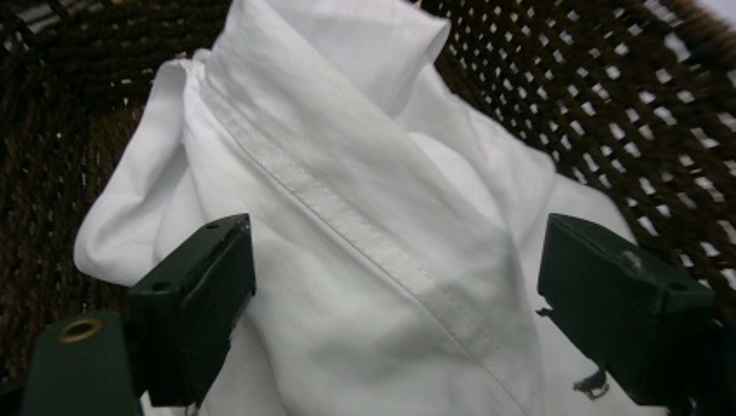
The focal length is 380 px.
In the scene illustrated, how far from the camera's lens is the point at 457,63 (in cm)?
28.0

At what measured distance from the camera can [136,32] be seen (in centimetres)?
22.9

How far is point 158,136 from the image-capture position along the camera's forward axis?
8.10 inches

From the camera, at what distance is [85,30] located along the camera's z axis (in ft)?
0.719

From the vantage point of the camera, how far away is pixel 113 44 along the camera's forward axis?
230mm

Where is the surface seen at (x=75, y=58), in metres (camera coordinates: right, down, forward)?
(-0.179, -0.092, 0.228)

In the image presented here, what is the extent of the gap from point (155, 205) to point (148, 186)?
1.1 cm

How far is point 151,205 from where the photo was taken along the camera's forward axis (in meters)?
0.194

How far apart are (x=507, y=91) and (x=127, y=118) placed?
25.6cm

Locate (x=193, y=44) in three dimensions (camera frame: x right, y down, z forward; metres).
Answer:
(-0.114, -0.108, 0.245)

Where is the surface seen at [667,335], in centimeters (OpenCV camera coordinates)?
(5.0, 2.1, 6.2)

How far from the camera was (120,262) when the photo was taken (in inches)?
6.95

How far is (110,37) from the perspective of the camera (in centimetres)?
22.6

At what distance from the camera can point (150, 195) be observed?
0.194 m

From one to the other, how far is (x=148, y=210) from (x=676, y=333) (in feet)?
0.691
